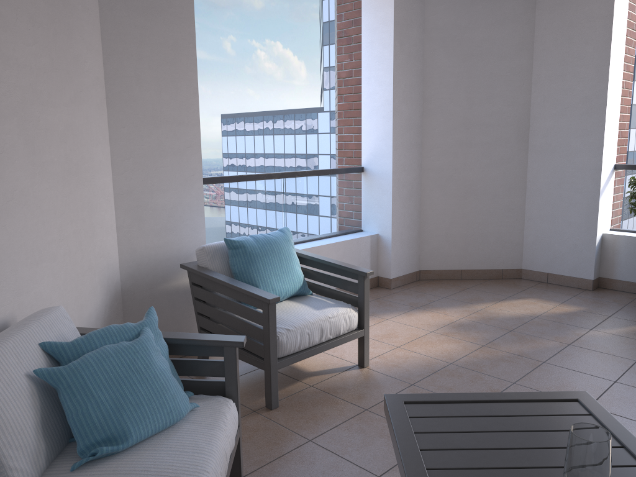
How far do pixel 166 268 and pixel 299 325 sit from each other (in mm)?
977

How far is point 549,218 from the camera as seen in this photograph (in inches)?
199

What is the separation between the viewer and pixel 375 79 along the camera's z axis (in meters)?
4.82

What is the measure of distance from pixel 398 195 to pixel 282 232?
6.05 ft

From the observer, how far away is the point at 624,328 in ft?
12.9

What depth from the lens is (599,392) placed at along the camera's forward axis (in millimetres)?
2942

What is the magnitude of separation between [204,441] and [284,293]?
1.48m

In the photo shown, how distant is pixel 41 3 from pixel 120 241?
1299mm

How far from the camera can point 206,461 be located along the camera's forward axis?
1675 millimetres

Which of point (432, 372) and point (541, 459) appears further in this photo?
point (432, 372)

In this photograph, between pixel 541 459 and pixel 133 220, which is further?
pixel 133 220

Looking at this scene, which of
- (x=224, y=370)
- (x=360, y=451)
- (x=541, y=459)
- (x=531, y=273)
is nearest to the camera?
(x=541, y=459)

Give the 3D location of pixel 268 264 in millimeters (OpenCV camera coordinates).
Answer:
(-285, 149, 3175)

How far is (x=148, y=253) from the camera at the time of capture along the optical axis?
3256 mm

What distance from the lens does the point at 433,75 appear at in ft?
16.4

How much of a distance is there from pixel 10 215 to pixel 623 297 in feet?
15.1

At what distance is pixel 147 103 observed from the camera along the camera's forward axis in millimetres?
3145

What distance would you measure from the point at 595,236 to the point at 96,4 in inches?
167

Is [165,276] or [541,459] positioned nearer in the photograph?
[541,459]

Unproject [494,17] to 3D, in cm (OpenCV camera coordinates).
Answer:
(157, -197, 491)

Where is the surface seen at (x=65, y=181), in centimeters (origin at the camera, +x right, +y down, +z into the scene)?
(-114, -26, 248)

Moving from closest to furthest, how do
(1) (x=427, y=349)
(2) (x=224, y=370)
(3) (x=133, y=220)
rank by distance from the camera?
(2) (x=224, y=370)
(3) (x=133, y=220)
(1) (x=427, y=349)

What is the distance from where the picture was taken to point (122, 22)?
2.99m
